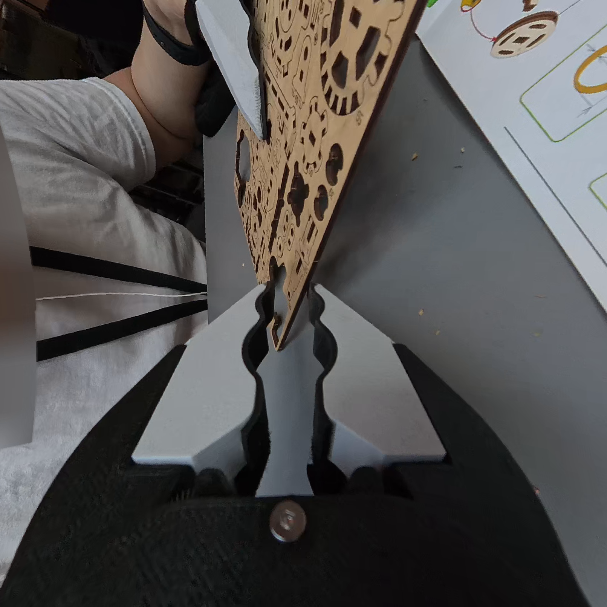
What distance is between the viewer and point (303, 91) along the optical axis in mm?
117

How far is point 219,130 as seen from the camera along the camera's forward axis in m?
0.34

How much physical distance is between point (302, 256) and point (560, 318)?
91 millimetres

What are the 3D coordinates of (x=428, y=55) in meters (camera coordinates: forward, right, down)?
(0.138, 0.054, -0.108)

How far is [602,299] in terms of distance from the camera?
84mm

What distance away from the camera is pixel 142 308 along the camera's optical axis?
0.949 ft

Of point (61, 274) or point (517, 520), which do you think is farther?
point (61, 274)

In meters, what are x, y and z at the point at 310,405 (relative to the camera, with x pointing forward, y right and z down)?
(0.168, 0.003, 0.057)

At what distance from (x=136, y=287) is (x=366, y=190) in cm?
24.2

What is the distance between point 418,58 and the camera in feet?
0.46

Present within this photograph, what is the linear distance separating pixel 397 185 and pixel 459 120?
3.2cm

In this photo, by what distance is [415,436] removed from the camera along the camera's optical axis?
0.07 m

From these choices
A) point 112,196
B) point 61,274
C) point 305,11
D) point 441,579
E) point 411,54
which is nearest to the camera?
point 441,579

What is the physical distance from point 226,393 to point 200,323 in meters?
0.27

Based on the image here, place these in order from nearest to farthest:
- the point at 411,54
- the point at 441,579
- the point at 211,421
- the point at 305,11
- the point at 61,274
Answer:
the point at 441,579, the point at 211,421, the point at 305,11, the point at 411,54, the point at 61,274

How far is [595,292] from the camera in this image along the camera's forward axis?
0.280ft

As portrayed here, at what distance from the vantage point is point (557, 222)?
0.09 meters

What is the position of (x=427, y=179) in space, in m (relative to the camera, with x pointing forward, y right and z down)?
(0.131, 0.051, -0.052)

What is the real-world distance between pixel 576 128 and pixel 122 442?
14.7cm

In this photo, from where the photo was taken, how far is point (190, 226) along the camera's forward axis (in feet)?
6.94

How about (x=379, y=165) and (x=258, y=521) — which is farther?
(x=379, y=165)

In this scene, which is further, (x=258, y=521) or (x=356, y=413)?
(x=356, y=413)

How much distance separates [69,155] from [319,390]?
0.38 meters
